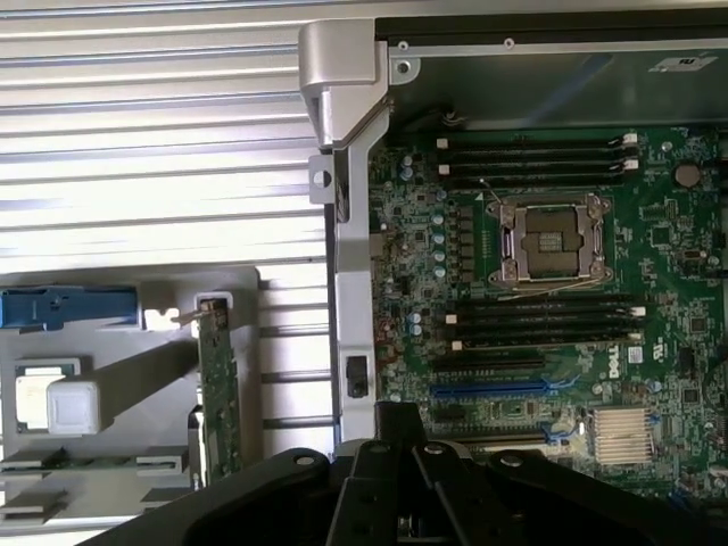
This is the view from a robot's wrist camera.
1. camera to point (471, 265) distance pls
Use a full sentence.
The distance between the lens and point (471, 265) is 35.2 centimeters.
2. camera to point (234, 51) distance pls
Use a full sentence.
The distance between the lens and point (234, 51) is 37.7 centimeters.
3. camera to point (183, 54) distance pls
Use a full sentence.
The distance between the lens and point (183, 54) is 37.7 centimeters.
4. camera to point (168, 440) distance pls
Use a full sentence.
The distance between the lens and point (168, 440) is 37.5 centimeters.
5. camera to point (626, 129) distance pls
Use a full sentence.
The distance between the lens and point (626, 129) is 35.6 centimeters.
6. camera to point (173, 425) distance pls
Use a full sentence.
The distance between the lens and point (173, 425) is 37.5 centimeters.
